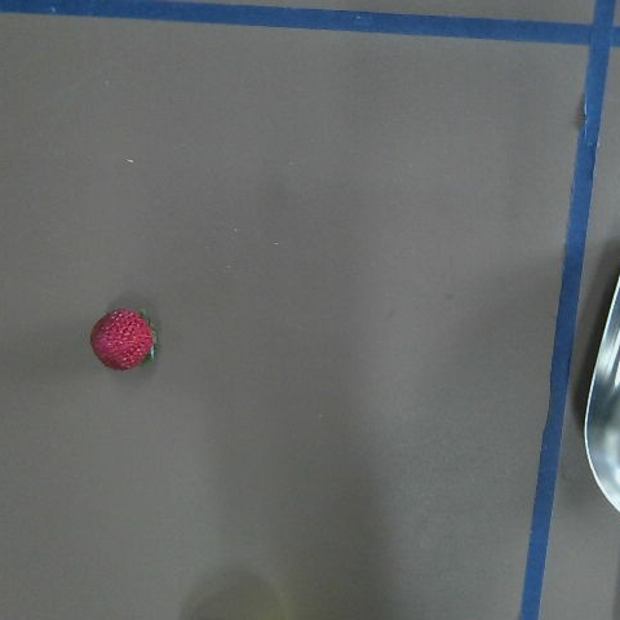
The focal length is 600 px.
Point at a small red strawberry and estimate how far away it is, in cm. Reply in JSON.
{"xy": [123, 336], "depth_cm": 31.2}
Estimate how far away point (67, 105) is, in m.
0.321
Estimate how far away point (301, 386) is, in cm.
32.8
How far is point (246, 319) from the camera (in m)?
0.326
